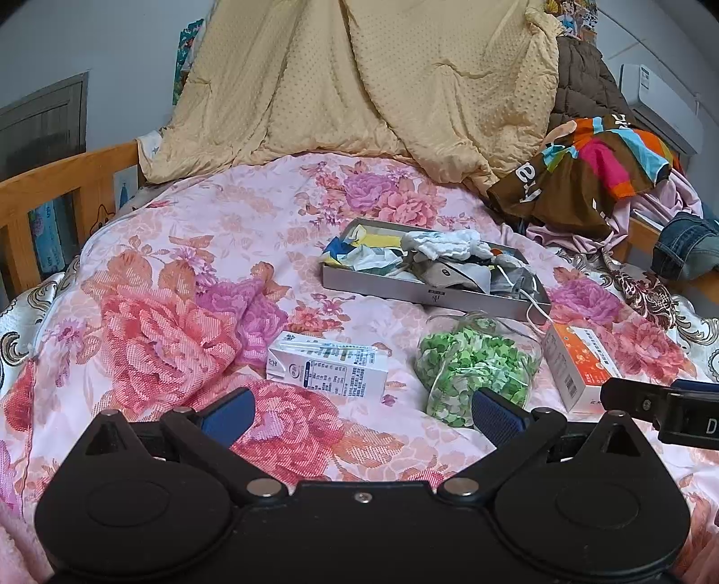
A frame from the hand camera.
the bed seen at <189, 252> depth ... 35cm
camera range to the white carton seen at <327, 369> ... 30cm
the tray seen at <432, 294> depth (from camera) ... 48cm
